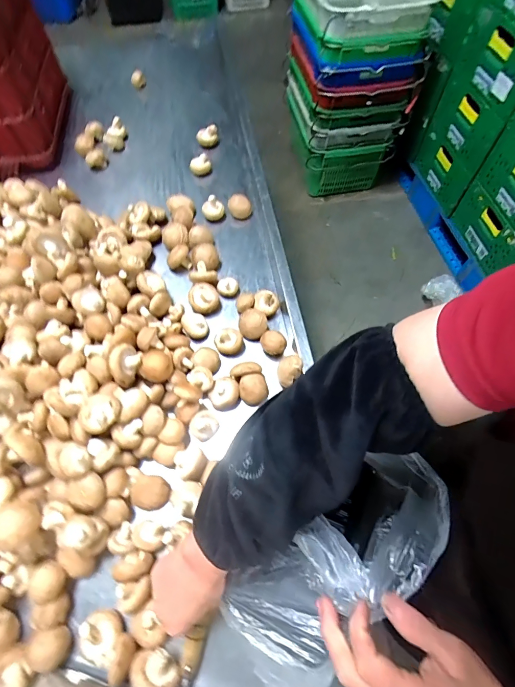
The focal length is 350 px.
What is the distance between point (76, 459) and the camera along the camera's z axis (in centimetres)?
44.7

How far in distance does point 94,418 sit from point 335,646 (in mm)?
368

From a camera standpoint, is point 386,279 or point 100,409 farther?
point 386,279

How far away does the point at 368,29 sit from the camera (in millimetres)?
1261

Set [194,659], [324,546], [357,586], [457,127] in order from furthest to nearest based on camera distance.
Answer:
[457,127], [194,659], [324,546], [357,586]

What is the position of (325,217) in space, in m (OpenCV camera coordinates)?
(0.347, -0.640, 1.777)

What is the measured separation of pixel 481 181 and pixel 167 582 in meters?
1.628

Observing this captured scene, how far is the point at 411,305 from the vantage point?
162.0 cm

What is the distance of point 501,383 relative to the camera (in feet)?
0.648

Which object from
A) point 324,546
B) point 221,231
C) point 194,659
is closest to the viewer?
point 324,546

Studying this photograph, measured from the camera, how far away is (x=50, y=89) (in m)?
0.895

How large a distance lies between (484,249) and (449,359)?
1.506 m

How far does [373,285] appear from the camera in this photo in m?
1.593

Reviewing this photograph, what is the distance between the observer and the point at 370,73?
1375mm

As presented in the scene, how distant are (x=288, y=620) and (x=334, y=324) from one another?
144.4 centimetres

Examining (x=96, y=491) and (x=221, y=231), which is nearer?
(x=96, y=491)

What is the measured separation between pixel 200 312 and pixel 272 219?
0.840 ft

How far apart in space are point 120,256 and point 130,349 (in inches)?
8.31

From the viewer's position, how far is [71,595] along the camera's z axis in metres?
0.463

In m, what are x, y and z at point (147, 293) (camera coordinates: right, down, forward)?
(-0.192, -0.087, 0.610)

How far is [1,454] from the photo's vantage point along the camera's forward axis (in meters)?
0.467

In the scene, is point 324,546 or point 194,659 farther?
point 194,659

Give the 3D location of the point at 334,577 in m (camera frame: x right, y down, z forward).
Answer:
(0.073, 0.221, 0.330)
